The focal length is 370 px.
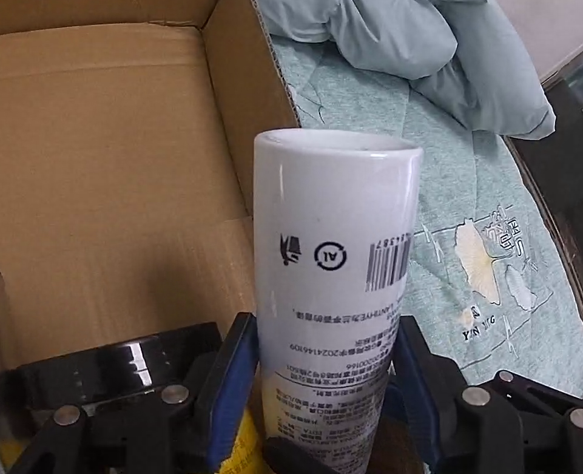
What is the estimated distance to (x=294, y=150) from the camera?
79 millimetres

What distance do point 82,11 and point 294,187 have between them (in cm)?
23.6

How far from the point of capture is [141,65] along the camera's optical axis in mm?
219

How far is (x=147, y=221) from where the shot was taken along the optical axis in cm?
19.1

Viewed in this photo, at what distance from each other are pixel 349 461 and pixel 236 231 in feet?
0.46

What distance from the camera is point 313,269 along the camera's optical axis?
0.09 meters

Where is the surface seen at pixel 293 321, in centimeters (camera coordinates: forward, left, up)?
(9.3, 0.0, -2.1)

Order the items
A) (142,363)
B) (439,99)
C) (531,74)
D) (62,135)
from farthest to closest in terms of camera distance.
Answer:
(439,99) > (531,74) > (62,135) > (142,363)

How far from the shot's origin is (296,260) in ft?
0.29

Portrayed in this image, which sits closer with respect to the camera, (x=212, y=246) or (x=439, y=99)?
(x=212, y=246)

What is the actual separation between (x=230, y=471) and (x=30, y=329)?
0.390 feet

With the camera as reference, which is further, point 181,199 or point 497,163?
point 497,163

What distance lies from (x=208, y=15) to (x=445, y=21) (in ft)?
0.76

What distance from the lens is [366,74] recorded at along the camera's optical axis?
0.35 meters

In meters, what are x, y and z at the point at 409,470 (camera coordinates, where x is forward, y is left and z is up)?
(0.136, -0.050, -0.104)

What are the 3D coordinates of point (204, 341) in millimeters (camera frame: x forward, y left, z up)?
(114, 28, -34)

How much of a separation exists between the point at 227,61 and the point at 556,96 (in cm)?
229.4

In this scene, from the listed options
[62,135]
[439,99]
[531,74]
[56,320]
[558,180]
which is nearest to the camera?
[56,320]

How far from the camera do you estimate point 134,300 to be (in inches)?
6.85

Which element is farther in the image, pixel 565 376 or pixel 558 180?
pixel 558 180

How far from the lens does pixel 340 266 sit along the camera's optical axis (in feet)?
0.28

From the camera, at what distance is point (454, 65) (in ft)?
1.10

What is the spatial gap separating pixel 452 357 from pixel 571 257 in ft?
7.33
